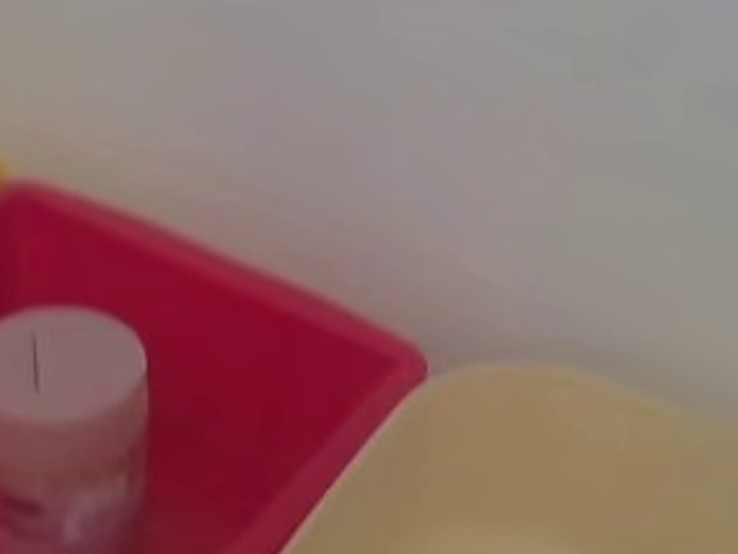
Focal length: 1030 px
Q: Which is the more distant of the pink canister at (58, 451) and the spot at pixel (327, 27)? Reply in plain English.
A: Between the pink canister at (58, 451) and the spot at pixel (327, 27), the greater distance from the camera belongs to the spot at pixel (327, 27).
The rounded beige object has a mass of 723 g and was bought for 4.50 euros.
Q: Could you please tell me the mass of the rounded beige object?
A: 723 g
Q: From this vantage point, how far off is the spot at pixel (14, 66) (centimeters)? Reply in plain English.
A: The estimated depth of the spot at pixel (14, 66) from the camera is 47.6 cm.
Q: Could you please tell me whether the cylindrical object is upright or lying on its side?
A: Upright
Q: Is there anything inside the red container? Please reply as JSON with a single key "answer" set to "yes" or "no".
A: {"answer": "yes"}
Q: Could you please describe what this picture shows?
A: A pale pink cylinder that looks like a candle stands in a red, straight-sided container, beside a rounded beige object and against a plain greyish-white background.
